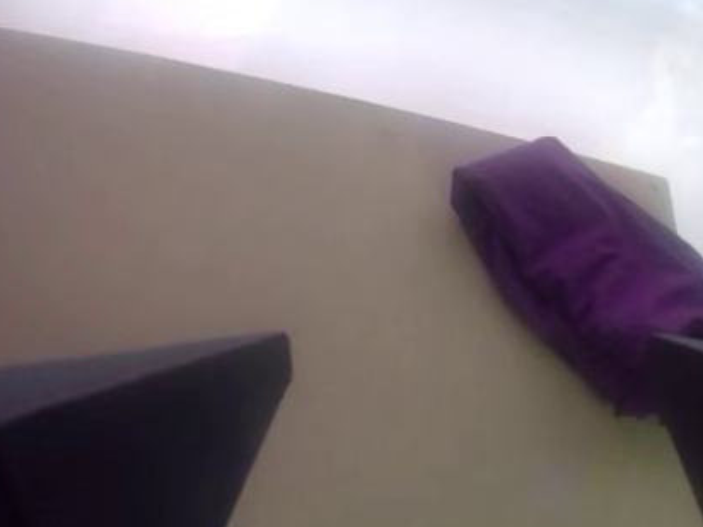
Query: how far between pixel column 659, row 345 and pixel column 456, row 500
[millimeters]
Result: Approximately 321 mm
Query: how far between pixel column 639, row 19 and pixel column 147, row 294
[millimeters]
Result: Approximately 568 mm
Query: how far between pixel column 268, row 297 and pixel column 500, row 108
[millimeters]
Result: Approximately 410 mm
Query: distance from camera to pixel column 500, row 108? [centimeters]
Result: Approximately 69.7 cm
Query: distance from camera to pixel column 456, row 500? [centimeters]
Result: Approximately 38.0 cm
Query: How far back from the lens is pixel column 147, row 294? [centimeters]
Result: Approximately 44.9 cm
